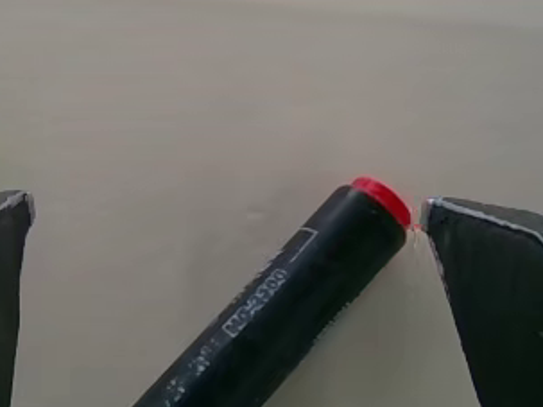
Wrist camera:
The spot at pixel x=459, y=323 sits 9.9 cm from the camera.
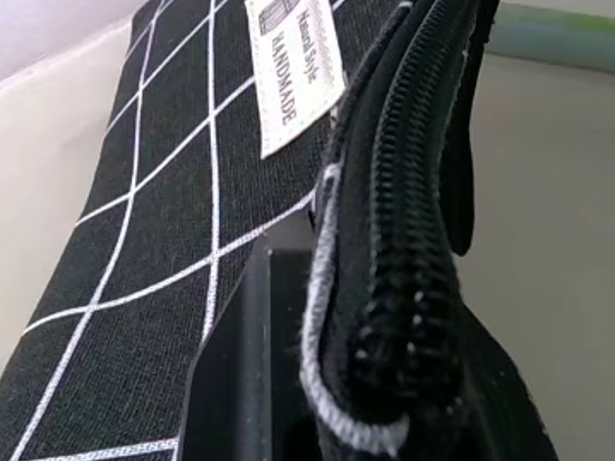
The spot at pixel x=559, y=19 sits 25.2 cm from the camera.
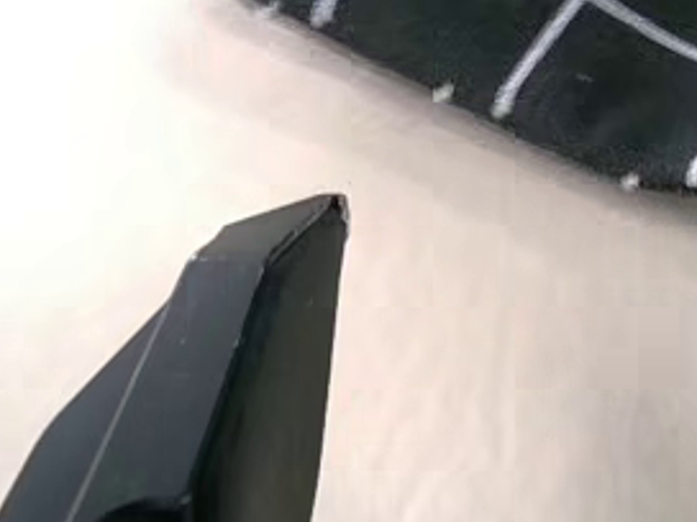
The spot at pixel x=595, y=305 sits 14.8 cm from the camera.
